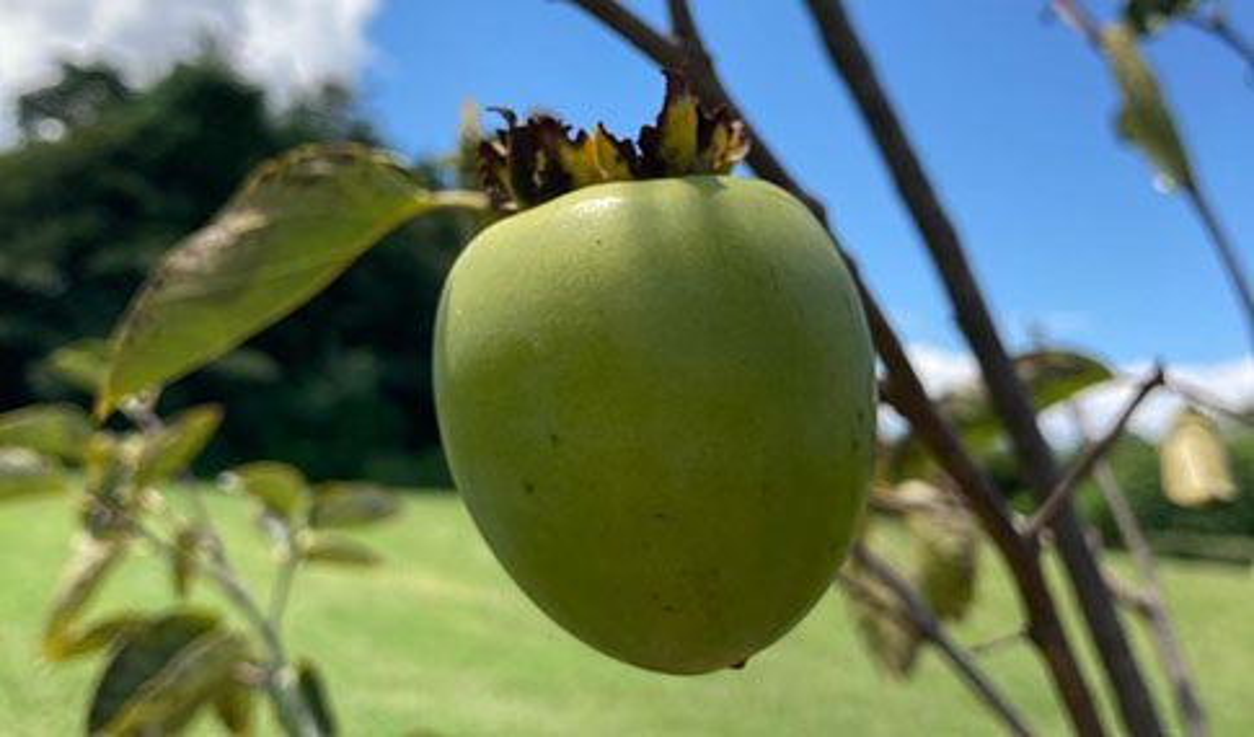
Quick check: width of the green fruit near (658, 409)?
~7.0 cm
Find the depth of the small fruit in background near (1195, 461).
~45.8 cm
Of the green leaf near (262, 259) and the green fruit near (658, 409), which one is farther from the camera?
The green leaf
How long is the brown sepal physically?
~4.4 cm
Jaw opening for the small fruit in background near (1195, 461)?
~1.6 cm
